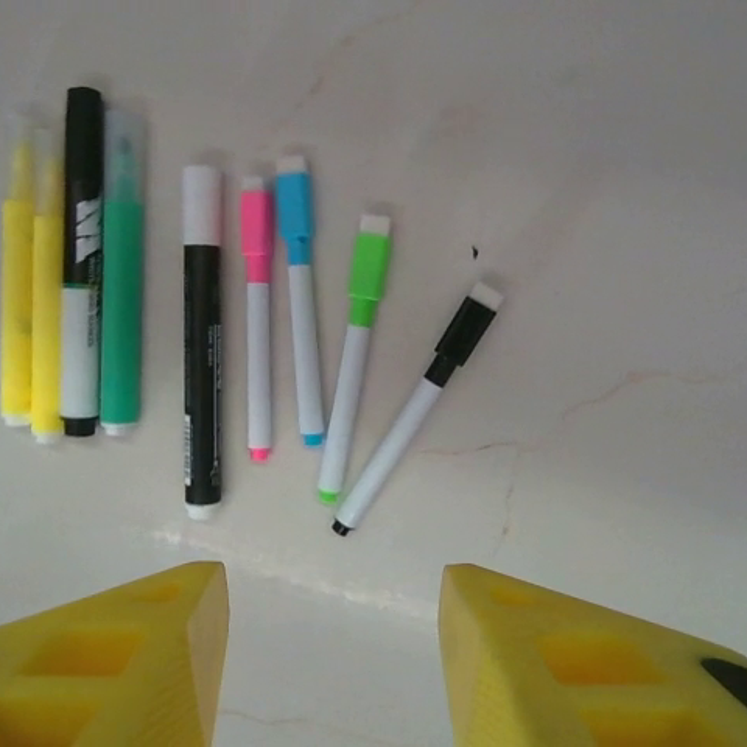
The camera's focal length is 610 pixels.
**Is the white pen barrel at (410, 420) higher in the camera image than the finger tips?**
yes

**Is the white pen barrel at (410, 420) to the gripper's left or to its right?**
right

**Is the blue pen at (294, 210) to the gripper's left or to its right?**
left

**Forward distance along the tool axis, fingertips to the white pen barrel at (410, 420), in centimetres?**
around 13.7 centimetres

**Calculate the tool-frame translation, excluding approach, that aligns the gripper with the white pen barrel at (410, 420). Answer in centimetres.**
right 3.0 centimetres and down 5.2 centimetres

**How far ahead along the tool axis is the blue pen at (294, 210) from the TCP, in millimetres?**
around 169 millimetres

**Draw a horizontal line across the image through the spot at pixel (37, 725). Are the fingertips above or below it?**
above

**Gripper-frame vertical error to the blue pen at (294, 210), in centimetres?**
up 2.2 centimetres

